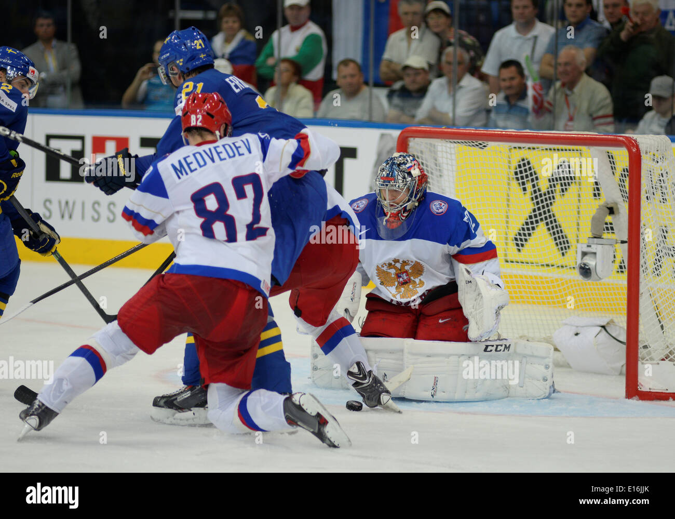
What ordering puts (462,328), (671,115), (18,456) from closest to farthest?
(18,456) < (462,328) < (671,115)

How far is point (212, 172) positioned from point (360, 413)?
5.64 ft

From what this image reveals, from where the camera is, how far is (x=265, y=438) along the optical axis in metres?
6.09

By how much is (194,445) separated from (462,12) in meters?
7.30

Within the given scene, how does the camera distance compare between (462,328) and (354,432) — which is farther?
(462,328)

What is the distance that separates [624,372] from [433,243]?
1.53 m

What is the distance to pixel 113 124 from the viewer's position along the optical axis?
13805mm

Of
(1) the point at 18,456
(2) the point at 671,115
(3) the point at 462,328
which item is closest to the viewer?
(1) the point at 18,456

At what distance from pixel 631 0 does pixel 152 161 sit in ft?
19.1

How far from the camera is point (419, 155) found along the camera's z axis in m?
9.27

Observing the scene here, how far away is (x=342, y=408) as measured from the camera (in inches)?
280

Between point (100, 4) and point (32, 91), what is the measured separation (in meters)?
6.97

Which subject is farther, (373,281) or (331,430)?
(373,281)

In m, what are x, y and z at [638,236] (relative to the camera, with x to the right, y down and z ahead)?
(1.15, -0.09, 7.43)

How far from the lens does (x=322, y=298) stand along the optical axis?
22.1ft

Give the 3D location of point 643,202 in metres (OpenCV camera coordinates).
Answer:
(1.24, -0.23, 7.89)

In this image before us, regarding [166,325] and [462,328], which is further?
[462,328]

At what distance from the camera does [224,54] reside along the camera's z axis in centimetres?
1404

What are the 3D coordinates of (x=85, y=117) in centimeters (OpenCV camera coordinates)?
(-180, -102, 1390)

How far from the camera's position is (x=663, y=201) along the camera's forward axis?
8.10 meters

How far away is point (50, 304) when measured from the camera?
11.3 meters

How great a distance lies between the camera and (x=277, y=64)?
13797mm
